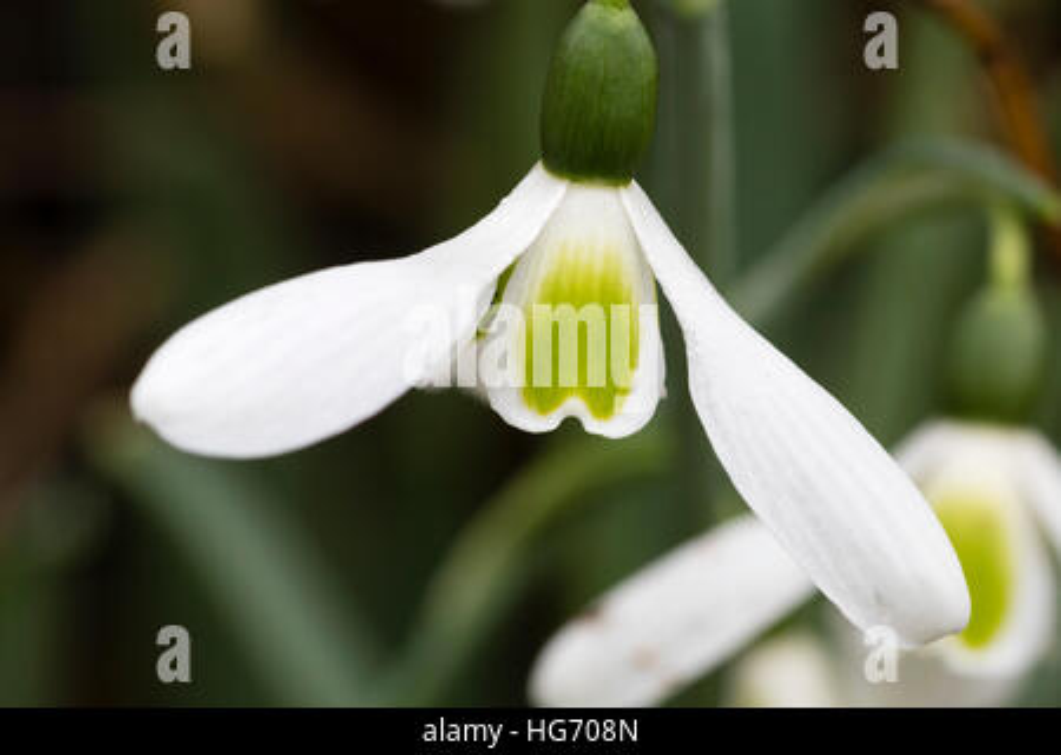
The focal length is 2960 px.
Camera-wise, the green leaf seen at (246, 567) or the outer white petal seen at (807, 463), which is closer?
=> outer white petal
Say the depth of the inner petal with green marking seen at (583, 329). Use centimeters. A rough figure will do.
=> 12
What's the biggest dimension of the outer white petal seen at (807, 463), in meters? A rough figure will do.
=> 0.02
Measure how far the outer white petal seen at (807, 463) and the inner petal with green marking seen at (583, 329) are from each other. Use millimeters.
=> 12
